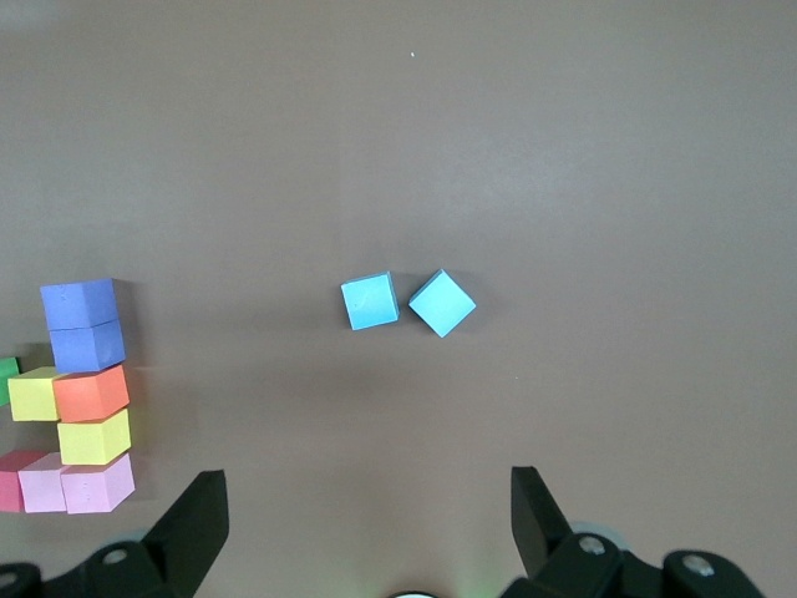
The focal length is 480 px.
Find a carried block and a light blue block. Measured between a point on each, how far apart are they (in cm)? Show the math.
Carried block: at (92, 442), depth ≈ 65.5 cm
Light blue block: at (441, 304), depth ≈ 60.9 cm
Difference across the image ≈ 51.1 cm
Depth difference = 65.5 - 60.9 = 4.6 cm
Straight-line distance = sqrt(difference across the image^2 + depth difference^2) = sqrt(51.1^2 + 4.6^2) = 51.3 cm
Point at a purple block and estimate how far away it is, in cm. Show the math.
Location: (40, 479)
Edge pixels: (42, 458), (44, 512)
Apparent span = sqrt((44 - 42)^2 + (512 - 458)^2) = 54 px
True span ≈ 7.3 cm
Distance = focal length * true span / apparent span = 480 * 7.3 / 54 = 64.9 cm
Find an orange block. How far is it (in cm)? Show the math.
Location: (87, 398)
Edge pixels: (88, 374), (96, 419)
Apparent span = sqrt((96 - 88)^2 + (419 - 374)^2) = 46 px
True span ≈ 6.3 cm
Distance = focal length * true span / apparent span = 480 * 6.3 / 46 = 65.7 cm
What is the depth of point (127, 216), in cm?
66.7
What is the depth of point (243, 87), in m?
0.631
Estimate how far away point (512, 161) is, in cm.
62.7
